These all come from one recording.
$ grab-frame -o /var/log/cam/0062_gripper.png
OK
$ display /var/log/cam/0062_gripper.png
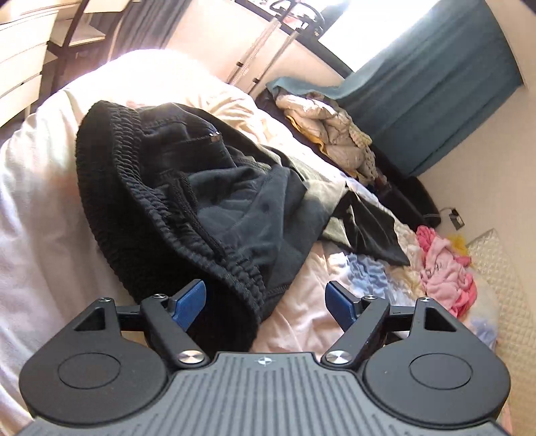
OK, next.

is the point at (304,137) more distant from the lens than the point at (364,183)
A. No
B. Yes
A.
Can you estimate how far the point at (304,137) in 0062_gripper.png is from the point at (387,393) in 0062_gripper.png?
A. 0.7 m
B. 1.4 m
B.
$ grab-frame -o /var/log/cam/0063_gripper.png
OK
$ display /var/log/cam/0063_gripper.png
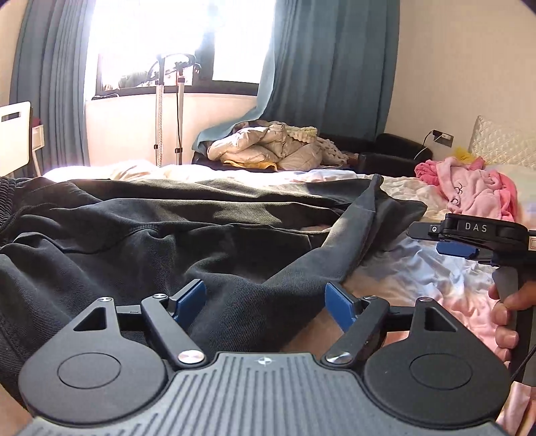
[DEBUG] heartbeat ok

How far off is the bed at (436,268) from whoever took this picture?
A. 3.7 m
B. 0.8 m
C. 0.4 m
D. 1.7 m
C.
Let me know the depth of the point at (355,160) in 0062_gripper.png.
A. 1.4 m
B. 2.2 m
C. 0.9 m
A.
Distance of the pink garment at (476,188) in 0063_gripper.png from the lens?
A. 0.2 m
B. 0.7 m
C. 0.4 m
B.
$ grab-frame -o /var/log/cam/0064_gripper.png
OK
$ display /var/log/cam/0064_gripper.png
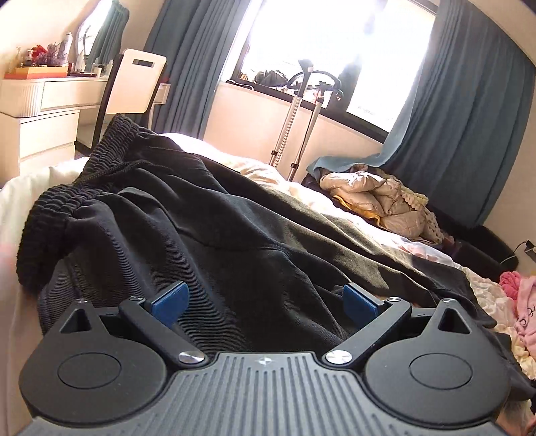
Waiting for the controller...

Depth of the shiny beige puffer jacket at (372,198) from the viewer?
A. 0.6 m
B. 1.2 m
B.
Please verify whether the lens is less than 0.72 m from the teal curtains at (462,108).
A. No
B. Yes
A.
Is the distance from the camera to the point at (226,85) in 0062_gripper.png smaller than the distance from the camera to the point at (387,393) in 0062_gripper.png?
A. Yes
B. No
B.
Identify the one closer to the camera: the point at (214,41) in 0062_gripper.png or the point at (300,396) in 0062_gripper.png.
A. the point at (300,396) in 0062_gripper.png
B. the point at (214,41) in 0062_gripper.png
A.
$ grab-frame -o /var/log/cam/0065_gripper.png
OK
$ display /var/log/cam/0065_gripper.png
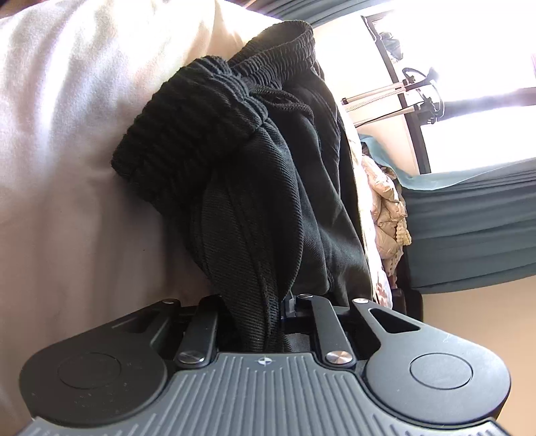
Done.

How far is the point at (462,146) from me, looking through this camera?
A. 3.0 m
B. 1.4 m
B.
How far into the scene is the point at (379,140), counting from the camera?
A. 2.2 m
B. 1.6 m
B.
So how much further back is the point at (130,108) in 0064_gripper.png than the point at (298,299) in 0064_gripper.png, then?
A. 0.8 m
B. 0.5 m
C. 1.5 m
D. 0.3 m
A.
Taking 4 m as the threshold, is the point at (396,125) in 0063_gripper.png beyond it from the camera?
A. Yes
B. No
B.
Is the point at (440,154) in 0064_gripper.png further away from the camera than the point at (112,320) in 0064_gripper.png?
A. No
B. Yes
B.
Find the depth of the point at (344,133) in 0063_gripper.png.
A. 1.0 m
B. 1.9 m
B.
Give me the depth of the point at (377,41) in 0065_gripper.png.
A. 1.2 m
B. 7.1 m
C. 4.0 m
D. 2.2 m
A.
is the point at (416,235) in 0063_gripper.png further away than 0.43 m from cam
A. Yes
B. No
B.
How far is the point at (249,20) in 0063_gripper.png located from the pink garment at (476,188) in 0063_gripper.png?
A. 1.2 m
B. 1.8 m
B.
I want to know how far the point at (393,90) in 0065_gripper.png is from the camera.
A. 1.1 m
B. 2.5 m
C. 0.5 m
A.
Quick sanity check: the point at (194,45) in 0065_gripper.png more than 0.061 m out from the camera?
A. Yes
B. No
A.
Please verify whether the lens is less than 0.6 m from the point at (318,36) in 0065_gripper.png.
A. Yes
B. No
B.
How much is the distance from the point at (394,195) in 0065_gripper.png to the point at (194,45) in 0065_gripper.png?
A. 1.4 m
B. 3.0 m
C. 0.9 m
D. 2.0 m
A.
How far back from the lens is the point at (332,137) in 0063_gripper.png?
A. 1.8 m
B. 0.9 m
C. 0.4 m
A.
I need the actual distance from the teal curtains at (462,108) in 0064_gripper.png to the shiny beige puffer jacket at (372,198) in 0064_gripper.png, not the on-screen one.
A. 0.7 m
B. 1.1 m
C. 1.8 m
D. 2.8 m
B.
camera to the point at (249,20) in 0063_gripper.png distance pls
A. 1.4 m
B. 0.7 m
A.
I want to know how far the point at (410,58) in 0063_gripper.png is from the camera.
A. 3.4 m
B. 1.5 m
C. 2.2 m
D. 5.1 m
B.
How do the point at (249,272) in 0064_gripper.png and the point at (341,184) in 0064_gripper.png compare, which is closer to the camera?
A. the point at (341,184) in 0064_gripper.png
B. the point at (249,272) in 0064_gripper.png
B.
